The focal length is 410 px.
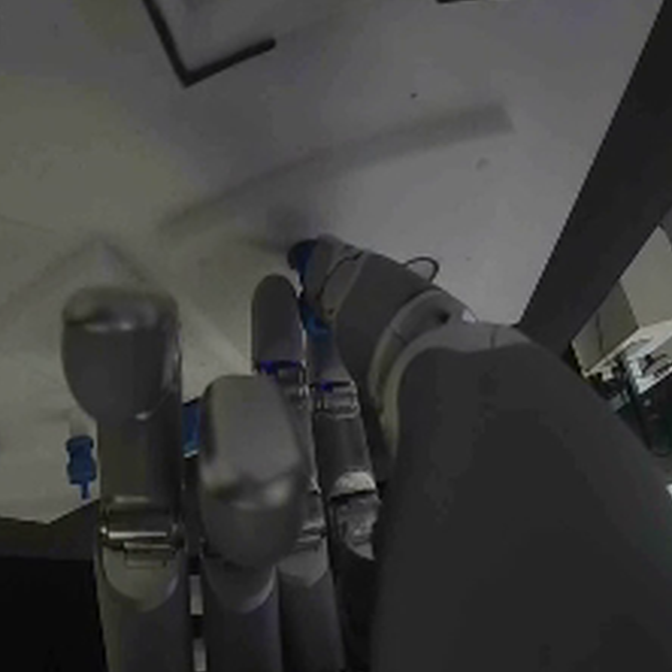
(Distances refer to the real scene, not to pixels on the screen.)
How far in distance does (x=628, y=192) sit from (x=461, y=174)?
114 millimetres

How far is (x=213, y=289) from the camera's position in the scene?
141 millimetres

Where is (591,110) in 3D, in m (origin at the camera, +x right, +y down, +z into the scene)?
(0.088, -0.070, 0.123)

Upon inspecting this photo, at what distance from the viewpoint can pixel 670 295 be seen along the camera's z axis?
1.266m

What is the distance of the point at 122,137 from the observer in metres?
0.092

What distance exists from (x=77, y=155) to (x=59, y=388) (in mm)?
97

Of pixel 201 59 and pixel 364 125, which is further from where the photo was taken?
pixel 364 125

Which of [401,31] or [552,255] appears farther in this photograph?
[552,255]

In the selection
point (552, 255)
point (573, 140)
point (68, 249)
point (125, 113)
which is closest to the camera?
point (125, 113)

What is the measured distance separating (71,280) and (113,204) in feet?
0.092

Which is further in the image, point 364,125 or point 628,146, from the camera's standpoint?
point 628,146

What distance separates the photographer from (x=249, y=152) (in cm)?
10.8

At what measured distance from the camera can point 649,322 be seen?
3.930 feet

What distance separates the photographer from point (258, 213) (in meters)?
0.119

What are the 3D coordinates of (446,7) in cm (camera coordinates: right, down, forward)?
(2.3, -6.5, 8.7)

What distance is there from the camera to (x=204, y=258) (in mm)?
128

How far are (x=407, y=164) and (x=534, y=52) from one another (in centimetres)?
4.6

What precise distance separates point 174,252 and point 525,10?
11.3 centimetres

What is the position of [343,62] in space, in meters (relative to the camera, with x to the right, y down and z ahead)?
(0.000, -0.054, 0.095)

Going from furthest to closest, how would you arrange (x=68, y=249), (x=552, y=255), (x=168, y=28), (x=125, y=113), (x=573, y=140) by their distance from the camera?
(x=552, y=255) > (x=573, y=140) > (x=68, y=249) > (x=125, y=113) > (x=168, y=28)

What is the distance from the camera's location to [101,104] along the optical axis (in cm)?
8.3

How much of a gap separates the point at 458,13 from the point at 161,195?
8.5 cm

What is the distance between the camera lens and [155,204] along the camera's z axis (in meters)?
0.110
